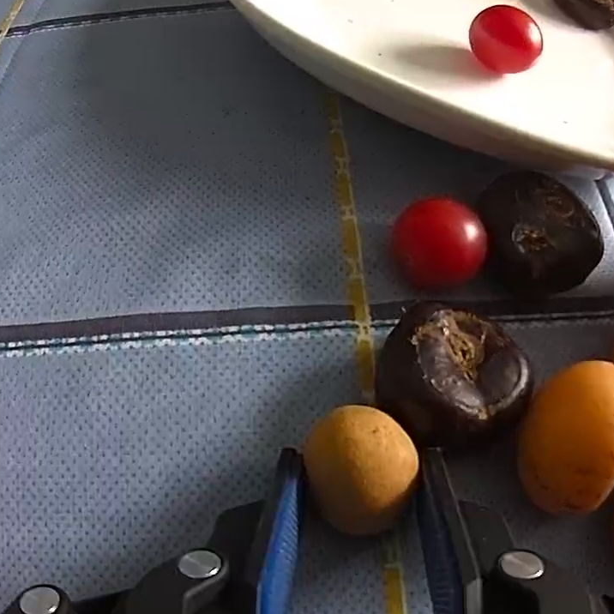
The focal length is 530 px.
When passing the yellow fruit at x=587, y=423 over to the red cherry tomato at x=440, y=244, does the object travel rightward in the photo? No
Suppose the red cherry tomato at x=440, y=244 and the yellow fruit at x=587, y=423 trade spots. Would the red cherry tomato at x=440, y=244 then be the one farther right in the image? Yes
